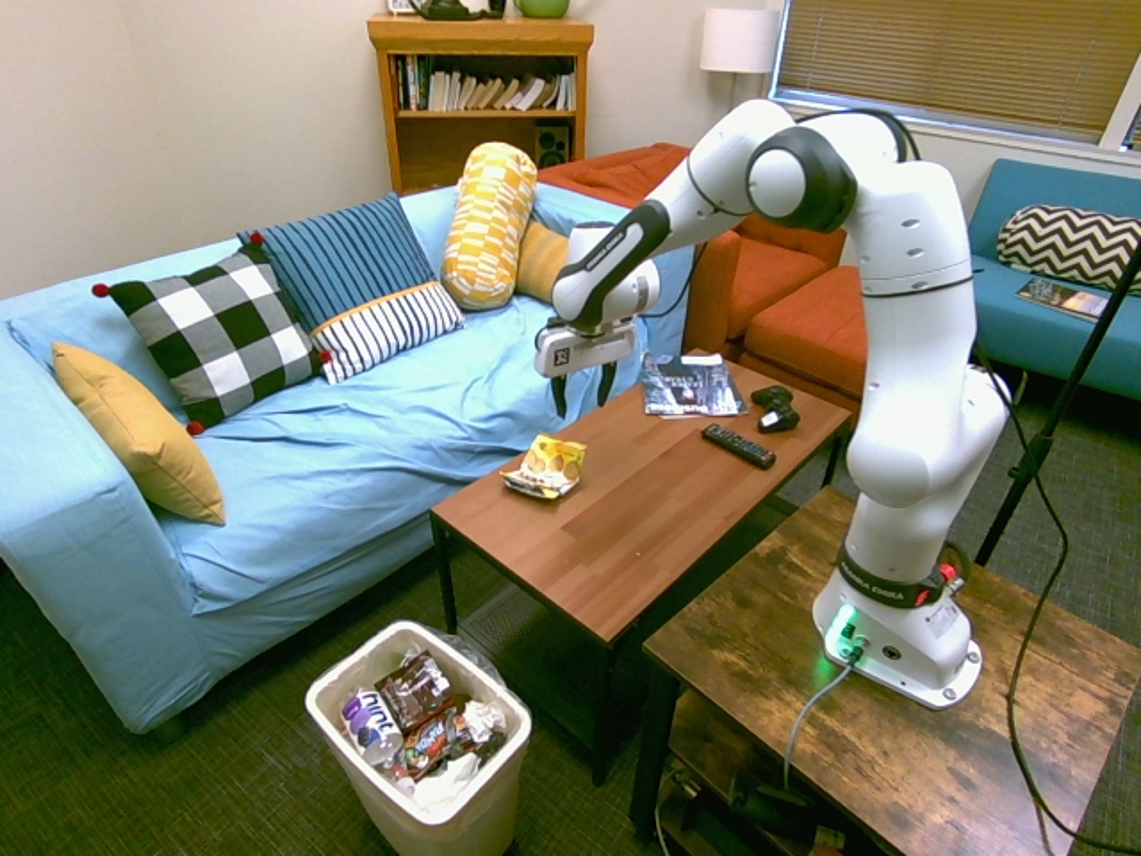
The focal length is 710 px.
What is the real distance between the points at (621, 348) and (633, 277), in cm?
22.3
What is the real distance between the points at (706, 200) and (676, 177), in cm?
5.7
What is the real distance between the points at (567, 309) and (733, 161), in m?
0.324
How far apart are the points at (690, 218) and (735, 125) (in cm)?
12.5
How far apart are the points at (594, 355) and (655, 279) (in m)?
0.207
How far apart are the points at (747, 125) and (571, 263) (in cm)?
40.2
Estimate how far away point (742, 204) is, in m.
0.871
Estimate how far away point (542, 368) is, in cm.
120.3
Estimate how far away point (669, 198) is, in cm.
90.5
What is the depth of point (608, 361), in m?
1.289
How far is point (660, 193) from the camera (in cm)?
91.4
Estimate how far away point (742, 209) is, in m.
0.884
